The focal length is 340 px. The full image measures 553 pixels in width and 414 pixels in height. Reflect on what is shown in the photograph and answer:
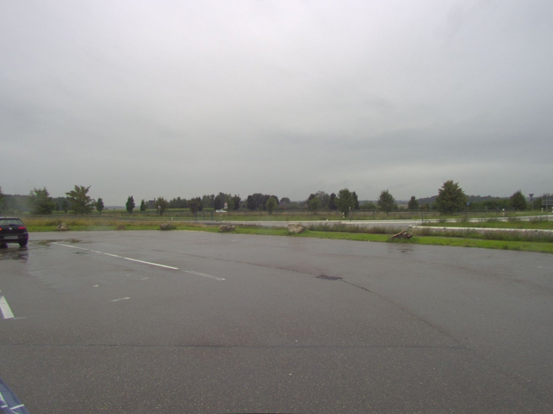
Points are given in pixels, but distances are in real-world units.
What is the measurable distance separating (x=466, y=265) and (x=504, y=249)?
342cm

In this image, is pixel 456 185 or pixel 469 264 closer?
pixel 469 264

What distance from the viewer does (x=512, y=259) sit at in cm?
879

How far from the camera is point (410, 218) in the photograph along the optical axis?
49.0 m

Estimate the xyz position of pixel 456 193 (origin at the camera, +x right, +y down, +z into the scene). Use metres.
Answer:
(28.08, -2.13, 55.17)

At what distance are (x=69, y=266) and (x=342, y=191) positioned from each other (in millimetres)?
48441

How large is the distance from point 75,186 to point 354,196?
5824cm

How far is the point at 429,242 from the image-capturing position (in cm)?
1273

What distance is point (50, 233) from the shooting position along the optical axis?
27.4m

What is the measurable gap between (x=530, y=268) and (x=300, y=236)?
10.3m

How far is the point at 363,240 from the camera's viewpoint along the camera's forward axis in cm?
1448

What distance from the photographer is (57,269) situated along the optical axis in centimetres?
887

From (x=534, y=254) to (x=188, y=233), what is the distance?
59.2 feet

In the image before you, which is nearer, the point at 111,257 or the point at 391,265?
the point at 391,265

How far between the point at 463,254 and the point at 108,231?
25.7 meters

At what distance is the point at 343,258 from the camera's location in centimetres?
970

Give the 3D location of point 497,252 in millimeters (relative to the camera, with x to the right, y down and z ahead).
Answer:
(6199, 1241, 9943)

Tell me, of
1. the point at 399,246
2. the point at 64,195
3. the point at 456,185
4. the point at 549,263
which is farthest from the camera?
the point at 64,195

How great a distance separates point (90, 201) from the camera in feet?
248

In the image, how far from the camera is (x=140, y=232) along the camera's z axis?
84.0ft

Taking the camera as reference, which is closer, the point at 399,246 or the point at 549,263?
the point at 549,263

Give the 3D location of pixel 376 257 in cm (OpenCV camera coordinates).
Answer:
(277, 137, 972)

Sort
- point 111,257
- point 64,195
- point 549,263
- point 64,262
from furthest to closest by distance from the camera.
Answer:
1. point 64,195
2. point 111,257
3. point 64,262
4. point 549,263
